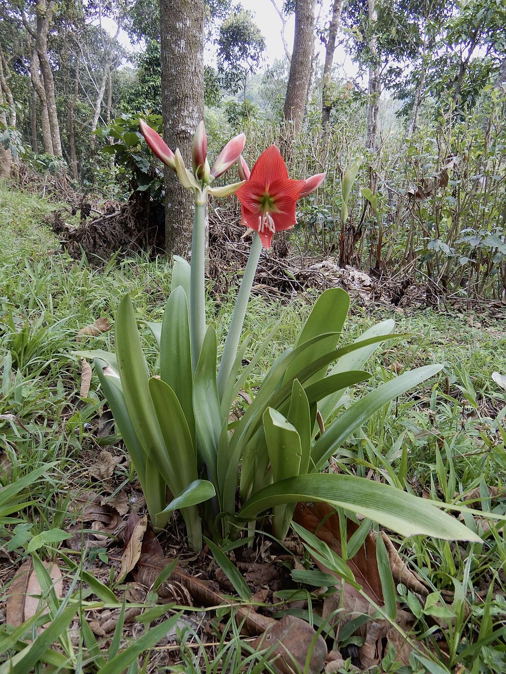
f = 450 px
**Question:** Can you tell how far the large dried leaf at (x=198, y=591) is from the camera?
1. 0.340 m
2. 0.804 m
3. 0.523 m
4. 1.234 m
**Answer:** 3

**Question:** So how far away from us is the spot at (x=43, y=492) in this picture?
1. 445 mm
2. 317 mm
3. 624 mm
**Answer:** 3

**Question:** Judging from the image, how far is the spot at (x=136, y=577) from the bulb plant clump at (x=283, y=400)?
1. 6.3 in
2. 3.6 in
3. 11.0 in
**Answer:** 3

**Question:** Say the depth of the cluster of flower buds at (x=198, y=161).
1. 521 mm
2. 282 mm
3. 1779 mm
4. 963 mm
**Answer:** 1

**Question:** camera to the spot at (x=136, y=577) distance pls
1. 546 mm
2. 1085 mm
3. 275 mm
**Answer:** 1

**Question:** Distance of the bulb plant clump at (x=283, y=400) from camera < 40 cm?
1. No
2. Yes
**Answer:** 1

